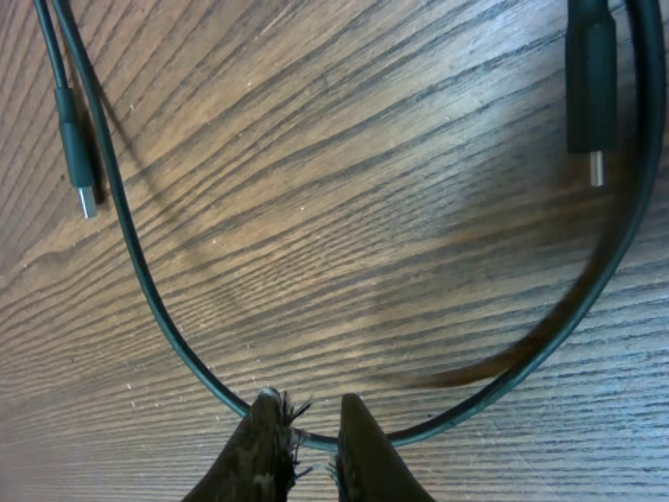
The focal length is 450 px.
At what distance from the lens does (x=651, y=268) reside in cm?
9.8

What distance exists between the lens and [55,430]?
0.943ft

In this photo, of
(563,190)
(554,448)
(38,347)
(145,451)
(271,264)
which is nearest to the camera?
(563,190)

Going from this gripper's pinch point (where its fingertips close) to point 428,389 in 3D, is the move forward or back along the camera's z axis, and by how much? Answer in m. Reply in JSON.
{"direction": "forward", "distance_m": 0.041}

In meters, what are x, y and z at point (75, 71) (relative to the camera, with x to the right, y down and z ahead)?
(-0.098, -0.068, 0.166)

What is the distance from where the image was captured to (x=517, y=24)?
0.10 m

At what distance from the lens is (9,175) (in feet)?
0.70

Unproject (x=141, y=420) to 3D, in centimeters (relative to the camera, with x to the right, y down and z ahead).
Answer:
(-9.9, 8.7, 22.7)

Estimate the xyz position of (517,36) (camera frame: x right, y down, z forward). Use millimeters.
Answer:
(39, -45, 96)

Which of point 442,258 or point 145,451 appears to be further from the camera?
point 145,451

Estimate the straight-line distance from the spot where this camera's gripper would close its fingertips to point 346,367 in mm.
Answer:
55

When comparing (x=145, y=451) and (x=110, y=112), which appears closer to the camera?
(x=110, y=112)

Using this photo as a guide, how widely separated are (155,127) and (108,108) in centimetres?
2.5

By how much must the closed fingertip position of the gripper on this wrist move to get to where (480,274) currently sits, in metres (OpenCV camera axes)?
(0.041, -0.028, 0.022)

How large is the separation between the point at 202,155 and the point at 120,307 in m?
0.10

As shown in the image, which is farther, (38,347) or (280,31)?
(38,347)

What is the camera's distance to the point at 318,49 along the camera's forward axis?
11.8 centimetres

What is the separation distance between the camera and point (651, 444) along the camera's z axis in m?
0.11

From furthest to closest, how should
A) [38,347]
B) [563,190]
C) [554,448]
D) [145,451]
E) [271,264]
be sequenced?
[38,347]
[145,451]
[271,264]
[554,448]
[563,190]

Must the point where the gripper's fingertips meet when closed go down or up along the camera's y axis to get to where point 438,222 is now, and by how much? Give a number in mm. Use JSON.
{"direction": "up", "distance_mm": 42}

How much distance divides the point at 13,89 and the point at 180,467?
0.19 m

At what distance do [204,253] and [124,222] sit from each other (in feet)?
0.13

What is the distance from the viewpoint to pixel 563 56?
3.68 inches

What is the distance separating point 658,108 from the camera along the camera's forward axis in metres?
0.09

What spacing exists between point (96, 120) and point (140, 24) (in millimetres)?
41

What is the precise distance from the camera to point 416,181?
11.7cm

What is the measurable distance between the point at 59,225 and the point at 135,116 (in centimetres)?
8.3
